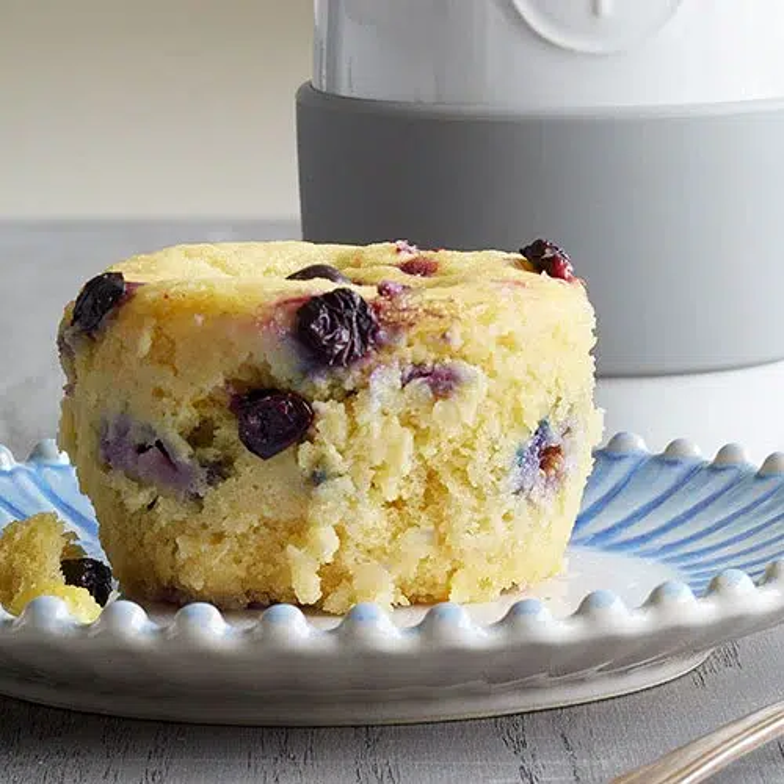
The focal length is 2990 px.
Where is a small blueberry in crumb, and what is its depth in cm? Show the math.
Position in the image: (336, 326)
Edges: (297, 323), (377, 331)
Size in pixels = √((377 − 297)² + (331 − 323)²) = 80 px
True size ≈ 1.1 cm
Depth = focal length × true size ÷ size in pixels = 2990 × 1.1 ÷ 80 = 41.1 cm
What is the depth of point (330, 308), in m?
0.408
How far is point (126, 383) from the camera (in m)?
0.425
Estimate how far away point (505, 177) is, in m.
0.549
